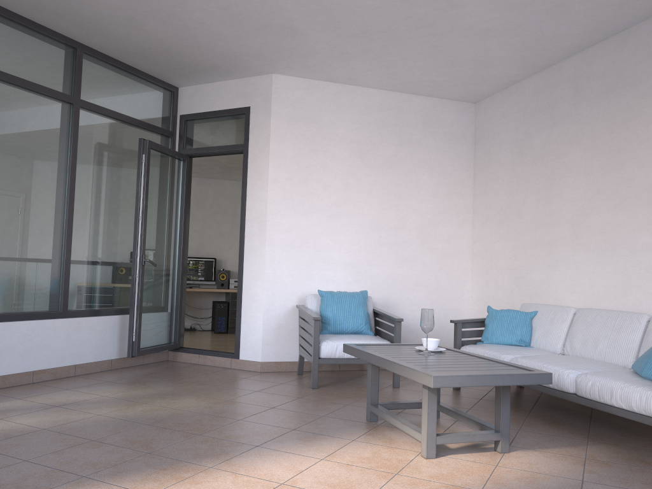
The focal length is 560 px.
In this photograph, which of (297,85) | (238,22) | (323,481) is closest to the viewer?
(323,481)

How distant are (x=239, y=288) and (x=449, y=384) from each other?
3.15m

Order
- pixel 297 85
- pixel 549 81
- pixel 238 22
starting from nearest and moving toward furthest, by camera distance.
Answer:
pixel 238 22
pixel 549 81
pixel 297 85

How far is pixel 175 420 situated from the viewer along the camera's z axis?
3547 millimetres

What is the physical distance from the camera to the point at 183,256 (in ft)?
19.2

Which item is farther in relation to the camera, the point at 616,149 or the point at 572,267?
the point at 572,267

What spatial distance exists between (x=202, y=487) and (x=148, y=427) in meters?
1.05

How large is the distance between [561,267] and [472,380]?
246 centimetres

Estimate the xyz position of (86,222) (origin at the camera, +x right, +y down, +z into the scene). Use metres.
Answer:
(-2.14, -0.20, 5.04)

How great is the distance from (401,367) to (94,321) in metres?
3.18

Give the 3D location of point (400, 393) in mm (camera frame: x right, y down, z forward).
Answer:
(611, 1220, 4614)

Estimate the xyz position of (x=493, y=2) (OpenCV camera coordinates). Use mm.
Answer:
(1179, -1703, 3969)

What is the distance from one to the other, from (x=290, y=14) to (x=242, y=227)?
2117mm

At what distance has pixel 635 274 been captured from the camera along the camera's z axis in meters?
4.13

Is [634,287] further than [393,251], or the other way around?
[393,251]

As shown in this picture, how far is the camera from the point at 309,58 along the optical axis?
513 centimetres

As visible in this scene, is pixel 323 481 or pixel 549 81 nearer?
pixel 323 481

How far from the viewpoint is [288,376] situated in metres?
5.21

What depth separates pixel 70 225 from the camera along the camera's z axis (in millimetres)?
4864

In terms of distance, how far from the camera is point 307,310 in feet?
16.7

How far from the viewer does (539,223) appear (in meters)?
5.14

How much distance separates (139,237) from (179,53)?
1.71 metres

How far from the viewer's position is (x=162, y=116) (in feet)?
19.3
